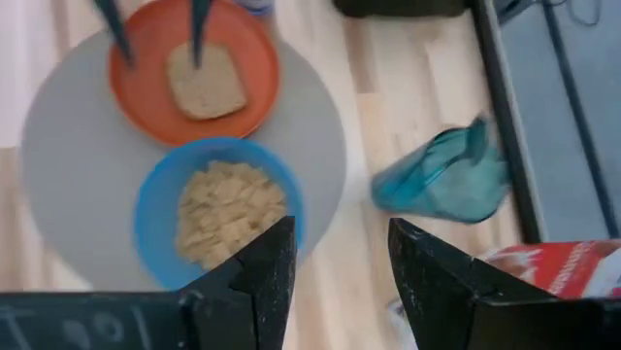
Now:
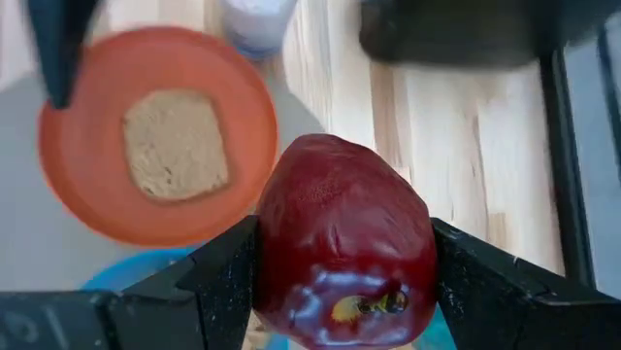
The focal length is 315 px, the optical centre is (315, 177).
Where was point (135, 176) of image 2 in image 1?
[178, 101]
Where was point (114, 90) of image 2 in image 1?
[155, 42]
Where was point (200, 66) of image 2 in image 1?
[216, 22]
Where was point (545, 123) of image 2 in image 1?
[480, 57]
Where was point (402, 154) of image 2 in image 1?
[372, 84]
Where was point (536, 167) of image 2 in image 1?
[475, 89]
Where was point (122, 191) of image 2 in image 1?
[168, 114]
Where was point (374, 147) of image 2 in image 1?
[350, 78]
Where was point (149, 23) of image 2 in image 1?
out of view
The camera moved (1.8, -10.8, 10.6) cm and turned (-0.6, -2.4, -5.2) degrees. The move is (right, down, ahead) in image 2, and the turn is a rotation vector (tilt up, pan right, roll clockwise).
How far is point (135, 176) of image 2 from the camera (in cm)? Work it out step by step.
In image 1: (178, 101)
Lens distortion: small
With the camera's turn undone = (178, 101) rotated by (0.6, 2.4, 5.2) degrees = (200, 87)
Shift in y = 87 − 176 = -89 px
Pixels from centre = 87 − 177 = -90 px
Depth = (focal length × move down − pixels from centre × move ahead) ÷ shift = (315 × (-10.8) − (-90) × 10.6) ÷ (-89) = (-3402 − (-954)) ÷ (-89) = -2448 ÷ (-89) = 27.5 cm
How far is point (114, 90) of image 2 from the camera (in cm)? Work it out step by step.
In image 1: (155, 42)
Lens distortion: small
With the camera's turn undone = (155, 42) rotated by (0.6, 2.4, 5.2) degrees = (183, 28)
Shift in x = 183 − 114 = 69 px
Pixels from centre = 183 − 315 = -132 px
Depth = (focal length × move right − pixels from centre × move ahead) ÷ shift = (315 × 1.8 − (-132) × 10.6) ÷ 69 = (567 − (-1399.2)) ÷ 69 = 1966.2 ÷ 69 = 28.5 cm
